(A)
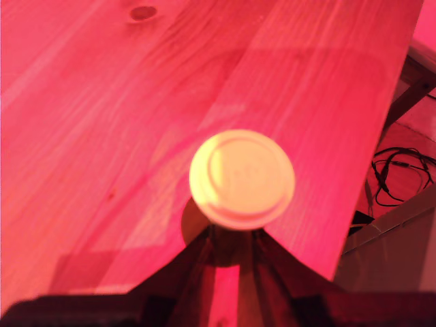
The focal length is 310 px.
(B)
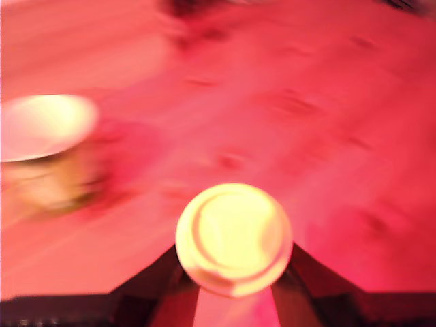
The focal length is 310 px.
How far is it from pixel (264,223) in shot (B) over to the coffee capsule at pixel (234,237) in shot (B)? 0.010 m.
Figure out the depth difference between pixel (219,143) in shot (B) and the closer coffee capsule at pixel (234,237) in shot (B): 0.275 m.
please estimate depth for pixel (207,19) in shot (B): 0.586 m.
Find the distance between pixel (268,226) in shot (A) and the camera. 0.139 m.
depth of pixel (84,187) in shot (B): 0.308 m.
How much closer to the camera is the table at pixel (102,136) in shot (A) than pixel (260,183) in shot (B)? 0.172 m.
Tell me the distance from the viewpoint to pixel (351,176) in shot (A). 0.153 m.
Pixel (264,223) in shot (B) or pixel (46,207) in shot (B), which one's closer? Pixel (264,223) in shot (B).
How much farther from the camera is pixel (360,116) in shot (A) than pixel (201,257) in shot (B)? 0.084 m.
